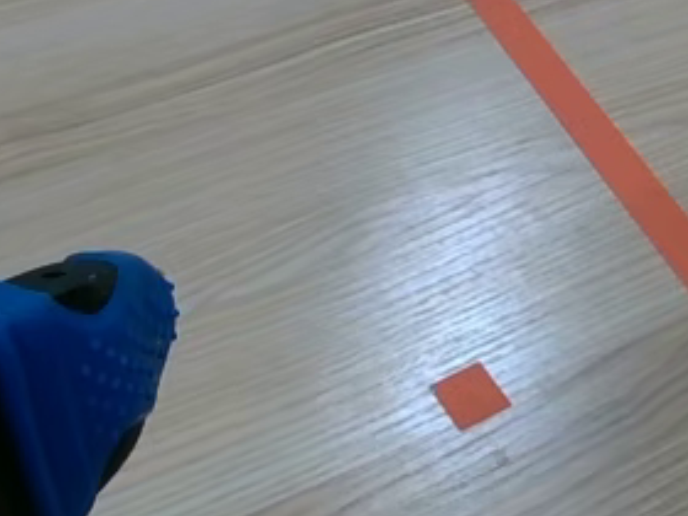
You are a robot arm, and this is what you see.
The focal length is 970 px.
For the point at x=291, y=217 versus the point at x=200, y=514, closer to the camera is the point at x=200, y=514.
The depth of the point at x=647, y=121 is 37.9 cm.
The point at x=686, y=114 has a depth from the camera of 38.0 cm.
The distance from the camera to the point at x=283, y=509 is 30.1 cm.
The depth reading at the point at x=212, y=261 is 35.3 cm.
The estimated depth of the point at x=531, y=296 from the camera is 33.7 cm.
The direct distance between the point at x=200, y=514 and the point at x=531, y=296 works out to 13.2 cm.
